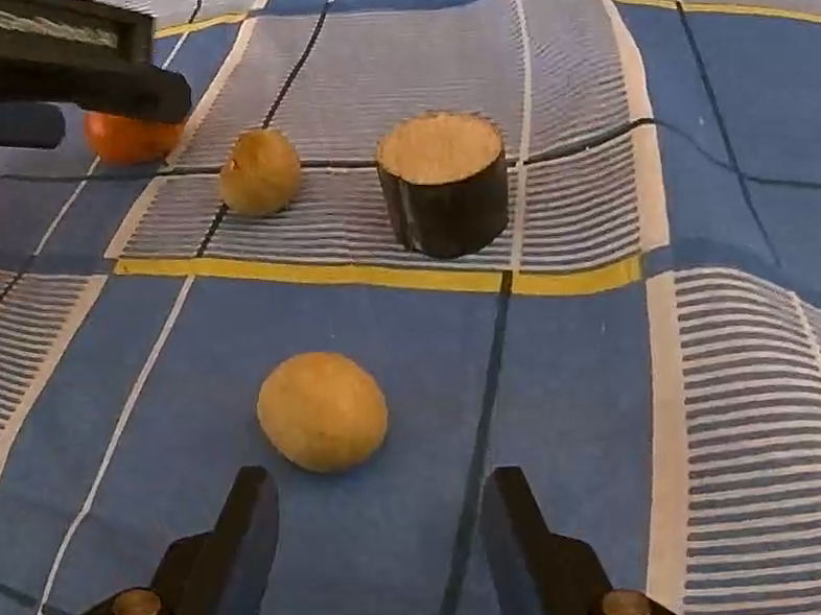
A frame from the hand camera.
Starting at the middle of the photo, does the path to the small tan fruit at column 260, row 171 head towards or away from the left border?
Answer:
towards
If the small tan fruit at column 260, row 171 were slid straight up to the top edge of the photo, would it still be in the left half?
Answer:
yes
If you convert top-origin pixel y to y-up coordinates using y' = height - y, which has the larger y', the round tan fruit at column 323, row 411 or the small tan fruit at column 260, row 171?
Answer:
the small tan fruit
